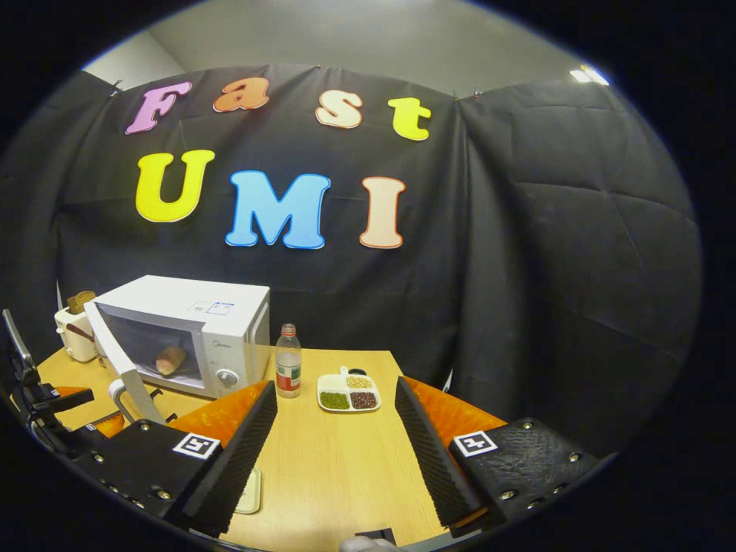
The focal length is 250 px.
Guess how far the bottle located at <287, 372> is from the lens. About 0.493 m.
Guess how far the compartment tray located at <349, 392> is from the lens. About 0.552 m.
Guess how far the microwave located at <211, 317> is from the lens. About 0.389 m.
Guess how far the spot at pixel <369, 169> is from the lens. About 0.840 m.
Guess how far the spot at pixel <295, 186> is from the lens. About 0.783 m.
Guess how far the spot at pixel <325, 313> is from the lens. About 0.885 m.
